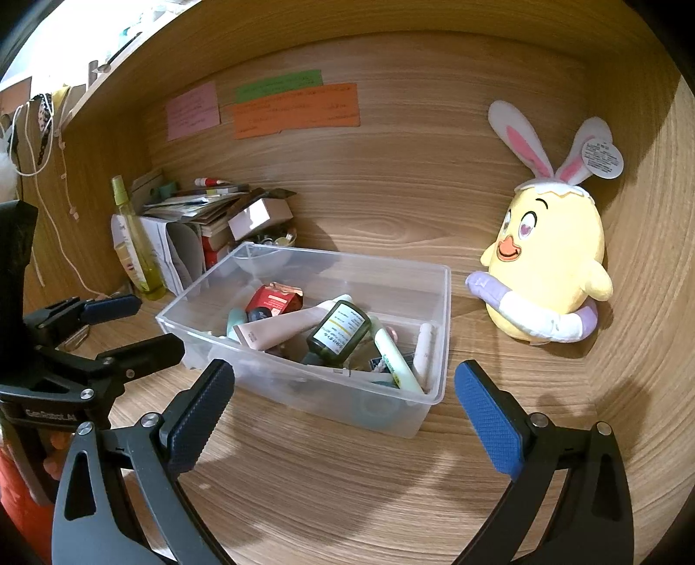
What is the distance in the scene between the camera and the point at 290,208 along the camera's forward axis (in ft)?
1.353

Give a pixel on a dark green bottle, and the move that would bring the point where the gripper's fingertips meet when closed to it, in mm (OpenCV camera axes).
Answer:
(337,333), offset (-5, 3, 108)

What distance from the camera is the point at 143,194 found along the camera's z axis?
38.3 cm

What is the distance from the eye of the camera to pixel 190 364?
262 millimetres

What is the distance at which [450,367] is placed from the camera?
0.246 m

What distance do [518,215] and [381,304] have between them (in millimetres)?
185

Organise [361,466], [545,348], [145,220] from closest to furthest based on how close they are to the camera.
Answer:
[361,466], [545,348], [145,220]

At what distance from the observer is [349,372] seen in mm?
218

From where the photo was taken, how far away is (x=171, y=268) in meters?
0.340

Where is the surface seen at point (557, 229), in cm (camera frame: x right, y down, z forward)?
(19.4, -5.4, 17.9)

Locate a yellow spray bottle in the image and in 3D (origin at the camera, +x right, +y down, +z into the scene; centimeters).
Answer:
(137,237), at (-31.9, -8.0, 32.5)

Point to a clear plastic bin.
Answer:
(304, 389)

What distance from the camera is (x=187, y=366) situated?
0.261m

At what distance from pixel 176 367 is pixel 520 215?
41.0 cm

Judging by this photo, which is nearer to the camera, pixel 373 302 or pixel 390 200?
pixel 373 302

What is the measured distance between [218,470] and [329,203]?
0.365m

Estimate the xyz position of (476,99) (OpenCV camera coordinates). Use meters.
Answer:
(0.164, -0.232, 0.238)

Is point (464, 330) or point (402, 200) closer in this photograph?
point (464, 330)

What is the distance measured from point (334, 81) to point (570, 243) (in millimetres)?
335

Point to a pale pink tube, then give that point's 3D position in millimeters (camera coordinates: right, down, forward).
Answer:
(278, 328), at (-59, 37, 244)

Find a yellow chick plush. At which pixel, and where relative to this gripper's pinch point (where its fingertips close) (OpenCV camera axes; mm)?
[549,270], offset (184, -53, 58)

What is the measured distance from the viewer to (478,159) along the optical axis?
0.282 m

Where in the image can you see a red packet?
(274, 300)
